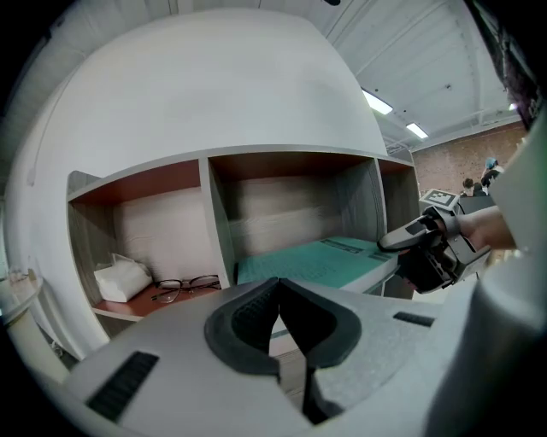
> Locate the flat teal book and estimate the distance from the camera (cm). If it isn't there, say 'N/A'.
(315, 259), 20.5 centimeters
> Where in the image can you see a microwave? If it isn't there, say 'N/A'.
N/A
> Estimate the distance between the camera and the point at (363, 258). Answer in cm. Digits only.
17.2
